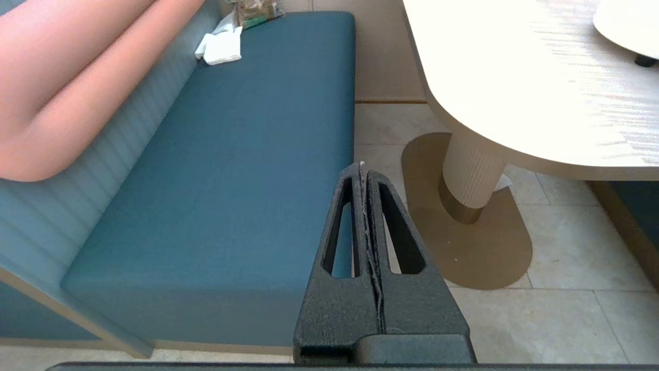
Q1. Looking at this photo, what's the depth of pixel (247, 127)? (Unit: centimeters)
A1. I'd say 80.2cm.

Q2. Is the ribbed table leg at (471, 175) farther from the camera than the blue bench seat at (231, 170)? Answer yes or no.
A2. Yes.

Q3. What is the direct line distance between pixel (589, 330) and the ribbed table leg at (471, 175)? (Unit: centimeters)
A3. Straight line: 54.6cm.

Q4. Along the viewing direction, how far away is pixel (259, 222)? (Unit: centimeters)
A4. That's 60.5cm.

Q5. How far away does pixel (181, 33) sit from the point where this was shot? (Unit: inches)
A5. About 38.2in.

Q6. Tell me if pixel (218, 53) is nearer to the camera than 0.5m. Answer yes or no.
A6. No.

